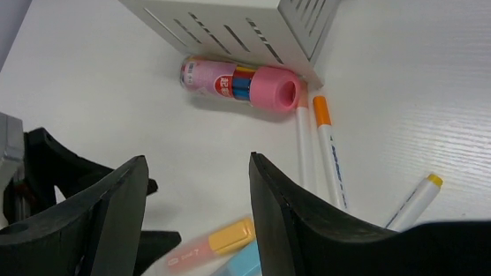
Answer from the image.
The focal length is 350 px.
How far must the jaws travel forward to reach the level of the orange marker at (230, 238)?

4.0 cm

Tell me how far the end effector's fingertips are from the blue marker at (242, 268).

19.8 cm

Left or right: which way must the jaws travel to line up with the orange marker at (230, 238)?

right

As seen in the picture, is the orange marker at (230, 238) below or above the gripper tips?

below

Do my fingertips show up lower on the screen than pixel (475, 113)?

yes

